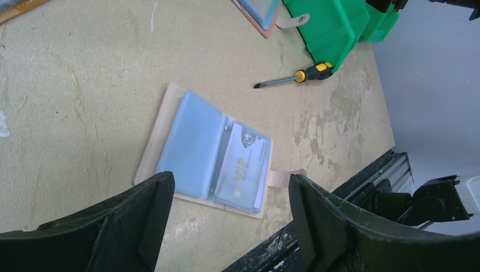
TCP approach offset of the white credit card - 2.8 inches
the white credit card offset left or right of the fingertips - Right: 0.3 inches
